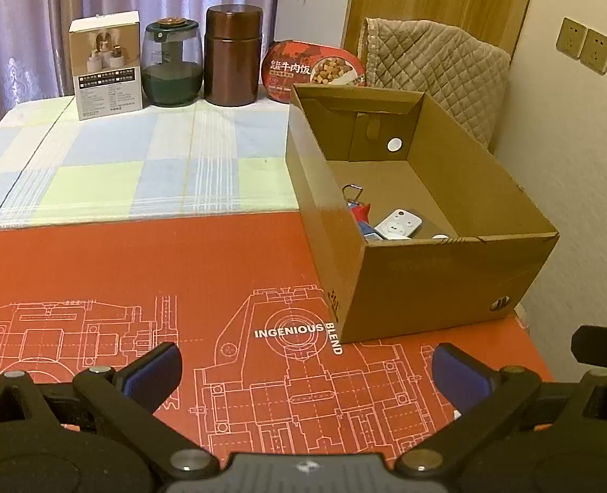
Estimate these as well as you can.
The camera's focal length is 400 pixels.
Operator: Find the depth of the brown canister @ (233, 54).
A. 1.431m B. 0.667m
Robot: B
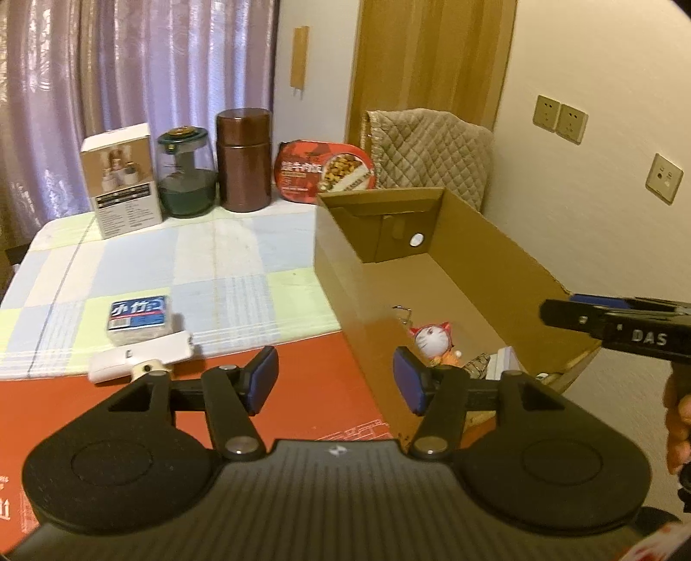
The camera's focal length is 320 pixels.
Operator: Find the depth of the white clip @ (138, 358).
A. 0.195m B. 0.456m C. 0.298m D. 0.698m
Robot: C
